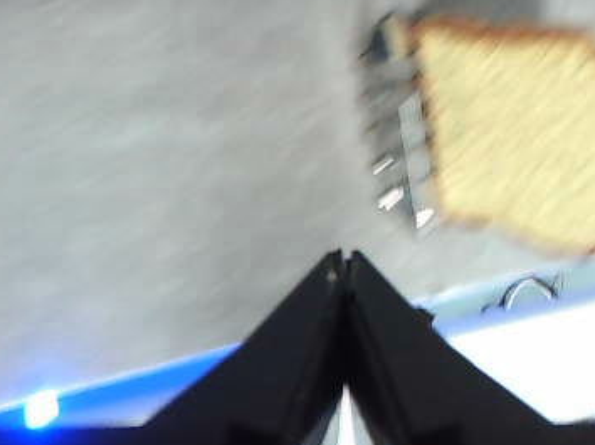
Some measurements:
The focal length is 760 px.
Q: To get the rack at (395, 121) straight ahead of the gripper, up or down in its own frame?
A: down
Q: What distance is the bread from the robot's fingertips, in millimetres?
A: 247 mm
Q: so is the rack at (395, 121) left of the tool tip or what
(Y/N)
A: N
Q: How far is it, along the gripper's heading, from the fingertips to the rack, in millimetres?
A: 277 mm
